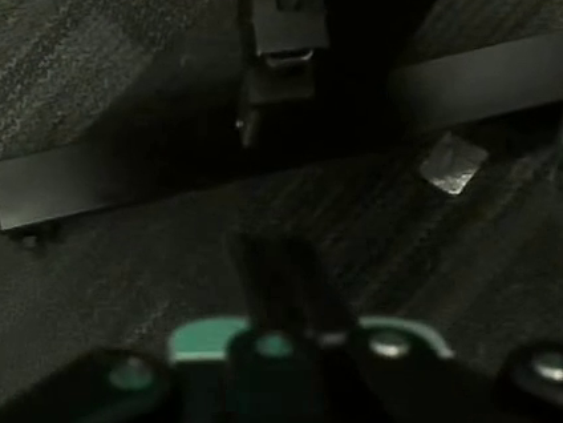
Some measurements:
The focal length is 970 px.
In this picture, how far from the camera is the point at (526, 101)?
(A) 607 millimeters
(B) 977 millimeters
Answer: B
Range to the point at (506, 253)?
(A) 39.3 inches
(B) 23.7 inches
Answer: A
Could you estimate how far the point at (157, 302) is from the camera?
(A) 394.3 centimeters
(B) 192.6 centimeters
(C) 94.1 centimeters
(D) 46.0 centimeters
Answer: C
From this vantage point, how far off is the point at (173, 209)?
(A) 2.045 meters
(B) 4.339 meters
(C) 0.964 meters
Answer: C
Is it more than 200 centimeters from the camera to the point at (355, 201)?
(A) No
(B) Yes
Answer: A
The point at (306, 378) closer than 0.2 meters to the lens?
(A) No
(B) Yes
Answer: B
